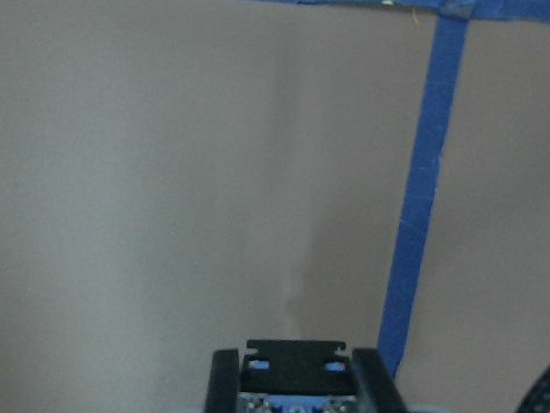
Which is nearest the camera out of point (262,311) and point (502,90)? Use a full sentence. Looking at point (262,311) and point (502,90), what sits nearer the lens is point (502,90).
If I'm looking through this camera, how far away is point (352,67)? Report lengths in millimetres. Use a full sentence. The image puts point (352,67) at a depth of 177 mm.
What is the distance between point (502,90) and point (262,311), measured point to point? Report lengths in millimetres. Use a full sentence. Point (502,90) and point (262,311) are 111 mm apart.
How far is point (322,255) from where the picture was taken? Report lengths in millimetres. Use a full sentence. In this image, the depth of point (322,255) is roughly 192 mm.
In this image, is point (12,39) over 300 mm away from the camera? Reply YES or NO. NO
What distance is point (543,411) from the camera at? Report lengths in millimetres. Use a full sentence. The camera depth at point (543,411) is 192 mm.
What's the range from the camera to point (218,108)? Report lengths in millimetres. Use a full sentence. By my estimate, point (218,108) is 185 mm from the camera.
